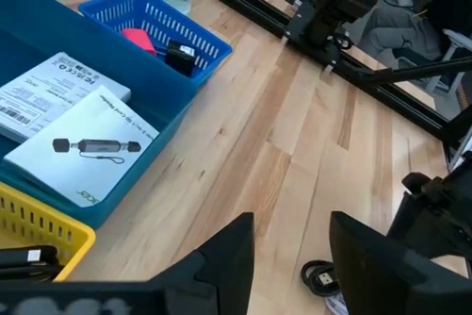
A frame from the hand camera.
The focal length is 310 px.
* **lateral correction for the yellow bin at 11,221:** left
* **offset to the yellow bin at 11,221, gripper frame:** 7.8 inches left, 2.1 inches down, 3.9 inches forward
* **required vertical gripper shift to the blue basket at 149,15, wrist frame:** 4.7 inches up
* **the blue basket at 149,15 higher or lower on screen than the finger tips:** higher
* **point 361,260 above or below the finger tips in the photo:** below
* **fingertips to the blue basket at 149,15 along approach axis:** 14.9 inches
